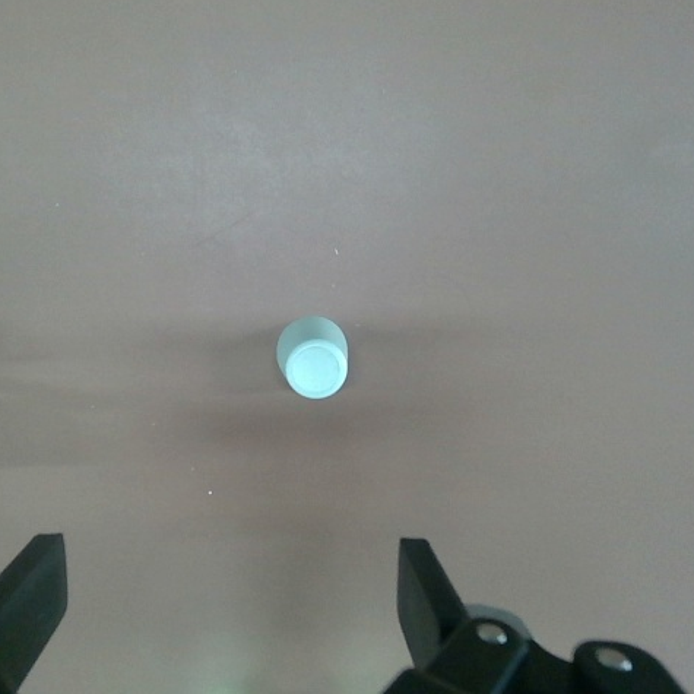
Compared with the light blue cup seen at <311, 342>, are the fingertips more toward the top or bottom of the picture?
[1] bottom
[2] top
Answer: [1] bottom
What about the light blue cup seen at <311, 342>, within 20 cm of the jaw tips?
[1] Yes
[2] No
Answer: [2] No
